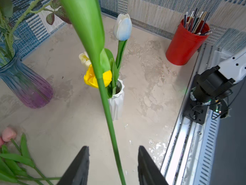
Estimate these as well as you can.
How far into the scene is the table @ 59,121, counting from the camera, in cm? ~42.9 cm
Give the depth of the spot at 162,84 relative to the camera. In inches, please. ~20.5 in
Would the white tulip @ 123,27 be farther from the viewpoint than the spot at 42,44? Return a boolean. False
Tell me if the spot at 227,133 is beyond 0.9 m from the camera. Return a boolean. False
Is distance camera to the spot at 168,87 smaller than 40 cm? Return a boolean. False
